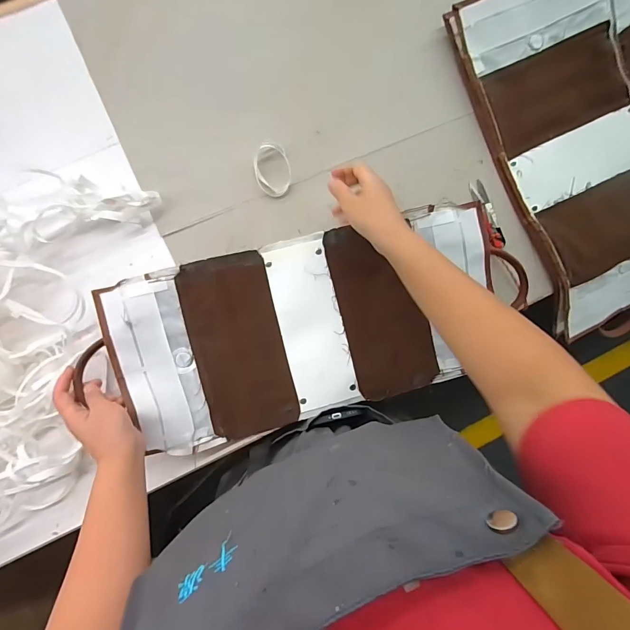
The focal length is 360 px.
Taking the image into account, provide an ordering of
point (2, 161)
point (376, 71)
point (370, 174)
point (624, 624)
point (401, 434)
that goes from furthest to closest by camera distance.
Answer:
point (376, 71)
point (2, 161)
point (370, 174)
point (401, 434)
point (624, 624)

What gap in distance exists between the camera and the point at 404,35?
0.528 meters

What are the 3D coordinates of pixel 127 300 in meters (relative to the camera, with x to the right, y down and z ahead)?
(-0.242, -0.018, 0.464)

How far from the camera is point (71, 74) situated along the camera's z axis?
1.601ft

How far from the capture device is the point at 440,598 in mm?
161

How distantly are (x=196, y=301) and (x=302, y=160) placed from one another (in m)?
0.244

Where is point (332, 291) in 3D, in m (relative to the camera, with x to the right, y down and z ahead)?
(0.025, -0.034, 0.514)

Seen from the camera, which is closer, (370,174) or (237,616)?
(237,616)

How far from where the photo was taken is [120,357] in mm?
455

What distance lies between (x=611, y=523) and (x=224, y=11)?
72.0 centimetres

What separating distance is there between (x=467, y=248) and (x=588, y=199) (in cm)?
21.8

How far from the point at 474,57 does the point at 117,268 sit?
1.902 ft

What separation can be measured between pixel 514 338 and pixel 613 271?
0.376 meters

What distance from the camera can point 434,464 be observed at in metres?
0.232

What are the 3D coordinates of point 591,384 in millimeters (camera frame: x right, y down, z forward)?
(221, 55, 288)

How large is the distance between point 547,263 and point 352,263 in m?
0.291

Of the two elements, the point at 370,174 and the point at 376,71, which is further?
the point at 376,71

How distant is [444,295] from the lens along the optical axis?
0.354 m

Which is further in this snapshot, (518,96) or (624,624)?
(518,96)

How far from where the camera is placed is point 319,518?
0.675 feet

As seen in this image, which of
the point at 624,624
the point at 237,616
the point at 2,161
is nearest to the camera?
the point at 624,624

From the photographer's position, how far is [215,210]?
52.3 centimetres

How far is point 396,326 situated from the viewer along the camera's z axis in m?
0.522
